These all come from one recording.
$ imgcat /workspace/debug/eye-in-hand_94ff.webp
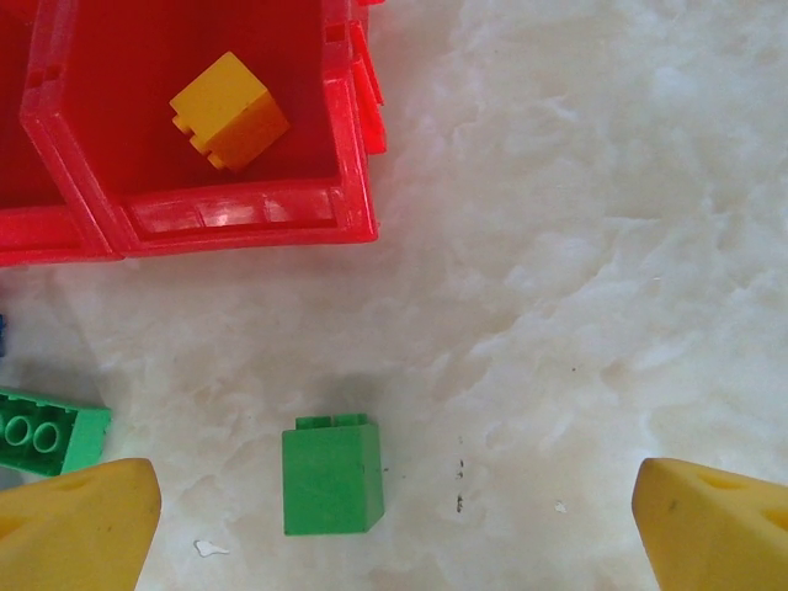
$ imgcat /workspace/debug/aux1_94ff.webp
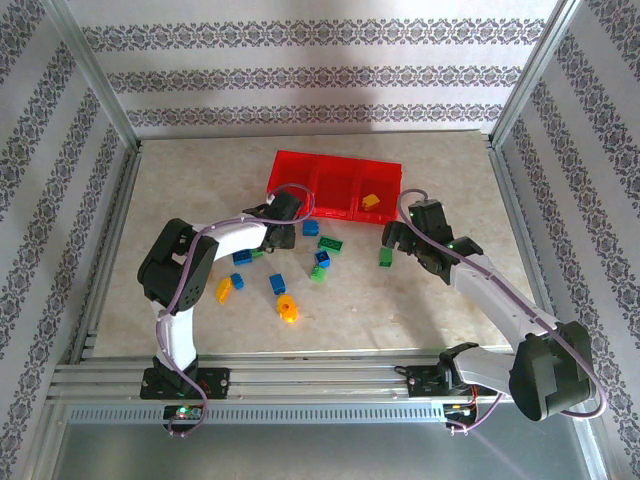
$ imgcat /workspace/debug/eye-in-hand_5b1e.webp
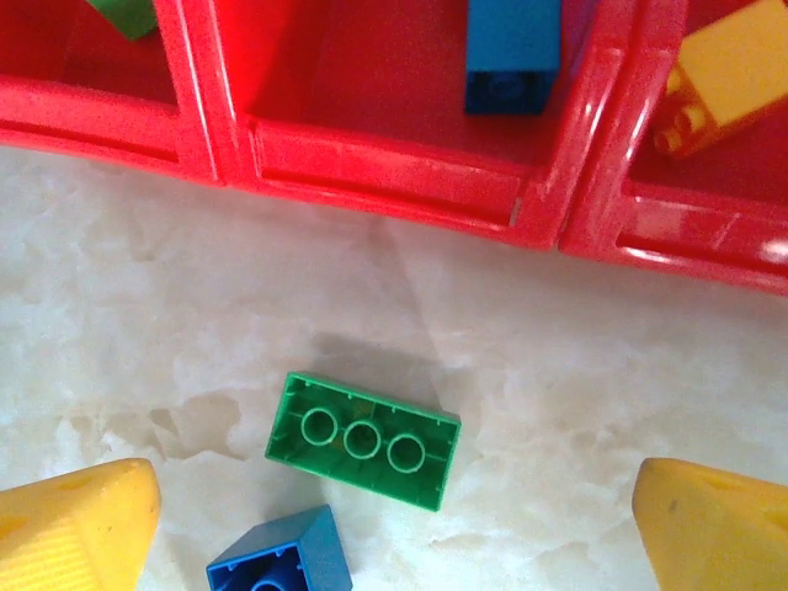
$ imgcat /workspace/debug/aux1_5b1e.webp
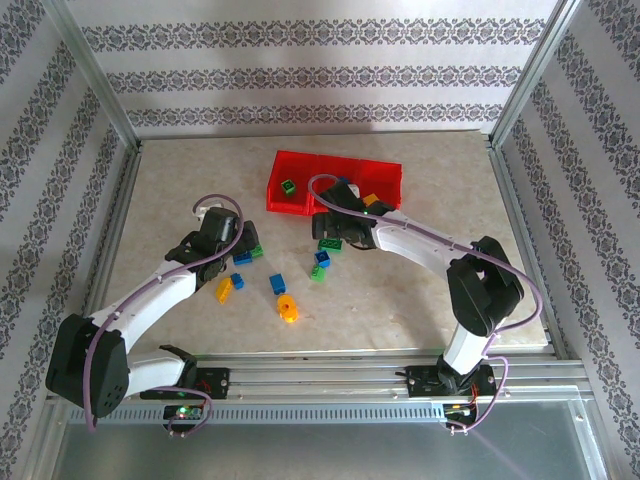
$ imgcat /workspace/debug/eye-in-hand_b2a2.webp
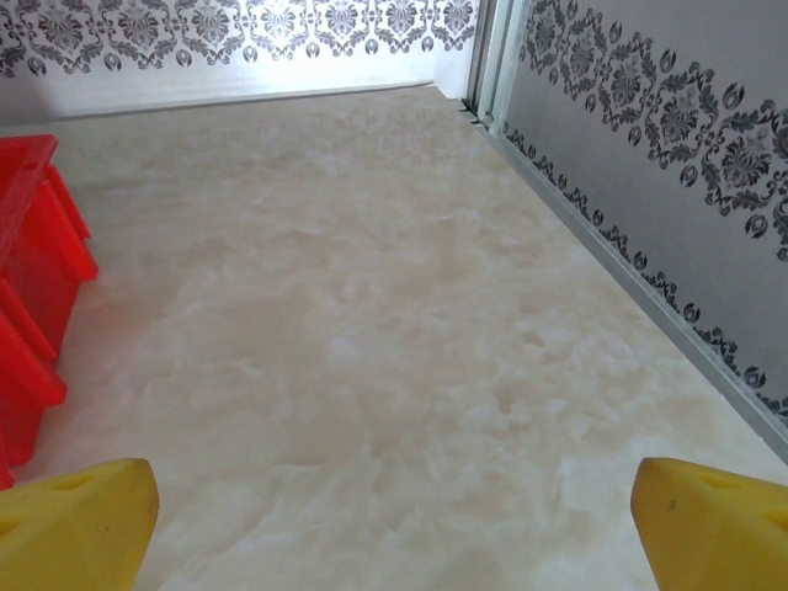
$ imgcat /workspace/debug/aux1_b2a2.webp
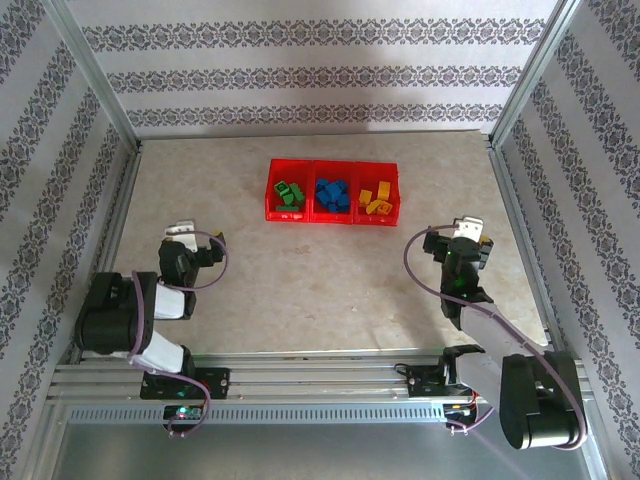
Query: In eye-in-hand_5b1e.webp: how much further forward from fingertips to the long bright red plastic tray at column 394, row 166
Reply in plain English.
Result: The gripper's remaining advance to be level with the long bright red plastic tray at column 394, row 166 is 96 mm.
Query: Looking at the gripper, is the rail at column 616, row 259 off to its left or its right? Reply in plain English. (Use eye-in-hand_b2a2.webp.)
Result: For alignment with the rail at column 616, row 259, the direction of travel is right.
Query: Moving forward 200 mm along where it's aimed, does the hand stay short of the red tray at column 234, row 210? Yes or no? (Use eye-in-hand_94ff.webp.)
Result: No.
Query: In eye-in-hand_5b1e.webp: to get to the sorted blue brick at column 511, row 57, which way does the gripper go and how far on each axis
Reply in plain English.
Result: My fingers reach the sorted blue brick at column 511, row 57 once I move 40 mm to the right, 76 mm up and 117 mm forward.
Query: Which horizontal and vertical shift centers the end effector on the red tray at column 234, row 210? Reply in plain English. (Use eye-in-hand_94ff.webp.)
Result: To line the gripper up with the red tray at column 234, row 210, it should move 67 mm to the left and 19 mm up.
